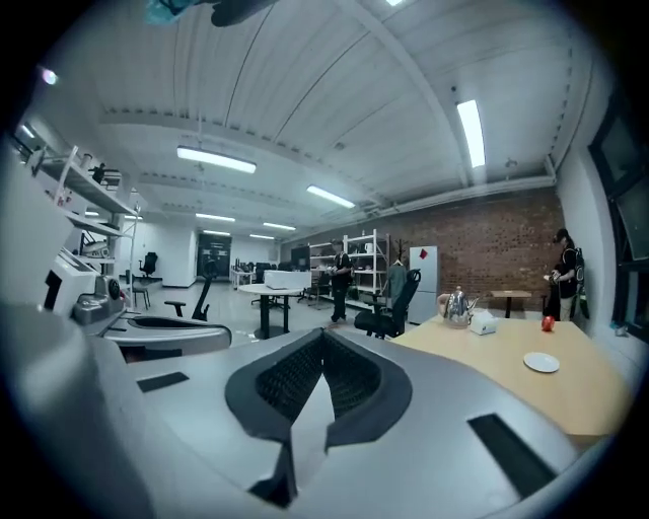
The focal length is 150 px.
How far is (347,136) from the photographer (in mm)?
1805

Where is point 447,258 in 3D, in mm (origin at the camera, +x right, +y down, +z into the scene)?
(2557, 83, 2656)

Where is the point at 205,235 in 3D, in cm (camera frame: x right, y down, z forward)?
(-495.3, -80.7, 542.2)

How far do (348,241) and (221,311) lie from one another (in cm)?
358.8

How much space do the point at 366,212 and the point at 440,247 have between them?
6.492ft

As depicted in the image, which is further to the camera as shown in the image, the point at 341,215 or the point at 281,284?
the point at 341,215

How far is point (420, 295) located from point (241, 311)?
3.735m

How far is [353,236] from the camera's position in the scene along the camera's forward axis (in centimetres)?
476.7

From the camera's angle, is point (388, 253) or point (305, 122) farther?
point (388, 253)

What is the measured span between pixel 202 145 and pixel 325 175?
2.100m

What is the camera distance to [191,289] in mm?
4522

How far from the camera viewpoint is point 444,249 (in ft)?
8.924

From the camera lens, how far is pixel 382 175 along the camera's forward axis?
2.709 m

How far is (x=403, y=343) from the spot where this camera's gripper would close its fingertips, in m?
0.709

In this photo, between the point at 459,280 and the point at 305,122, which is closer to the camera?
the point at 305,122

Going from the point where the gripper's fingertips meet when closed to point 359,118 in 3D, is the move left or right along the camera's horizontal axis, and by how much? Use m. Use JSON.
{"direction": "right", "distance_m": 0.441}

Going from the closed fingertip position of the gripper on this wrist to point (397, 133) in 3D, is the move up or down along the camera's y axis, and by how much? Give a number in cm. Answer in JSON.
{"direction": "up", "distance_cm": 170.3}

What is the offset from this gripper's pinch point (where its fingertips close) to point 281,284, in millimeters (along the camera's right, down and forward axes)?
(-614, 375, 2051)

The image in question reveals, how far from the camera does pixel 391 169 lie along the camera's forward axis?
247.9cm

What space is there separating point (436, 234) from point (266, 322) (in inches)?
144.46

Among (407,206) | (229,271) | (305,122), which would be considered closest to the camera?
(305,122)

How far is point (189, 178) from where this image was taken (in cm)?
250.7

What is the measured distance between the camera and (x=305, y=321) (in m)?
2.859

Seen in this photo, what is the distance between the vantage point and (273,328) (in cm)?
233.4

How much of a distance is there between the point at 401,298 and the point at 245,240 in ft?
19.365

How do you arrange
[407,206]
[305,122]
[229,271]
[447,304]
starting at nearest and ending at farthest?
[447,304], [305,122], [407,206], [229,271]

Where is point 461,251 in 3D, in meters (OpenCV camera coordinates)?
(2.747, -0.061, 2.437)
